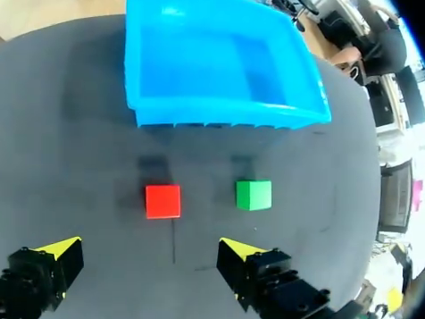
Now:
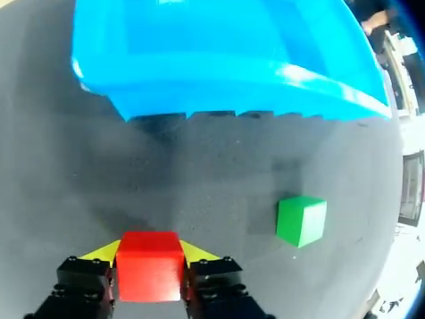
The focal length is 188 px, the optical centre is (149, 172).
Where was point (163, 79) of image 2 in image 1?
[163, 106]
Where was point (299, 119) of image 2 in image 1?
[252, 128]
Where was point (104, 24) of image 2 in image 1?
[139, 79]
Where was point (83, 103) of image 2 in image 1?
[111, 114]
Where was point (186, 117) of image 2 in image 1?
[173, 126]
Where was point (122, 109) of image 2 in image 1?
[139, 119]
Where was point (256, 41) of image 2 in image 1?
[224, 76]
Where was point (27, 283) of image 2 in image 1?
[50, 243]
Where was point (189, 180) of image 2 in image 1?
[174, 164]
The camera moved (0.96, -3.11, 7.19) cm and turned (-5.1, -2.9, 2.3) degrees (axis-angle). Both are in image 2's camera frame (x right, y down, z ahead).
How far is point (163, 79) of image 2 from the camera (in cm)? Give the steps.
Same point in image 1: (163, 106)
Lens distortion: too large to triangulate
Depth by eye ≈ 4.4 cm
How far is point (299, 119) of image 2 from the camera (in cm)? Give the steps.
Same point in image 1: (252, 128)
Lens distortion: too large to triangulate
Depth by eye ≈ 11.1 cm
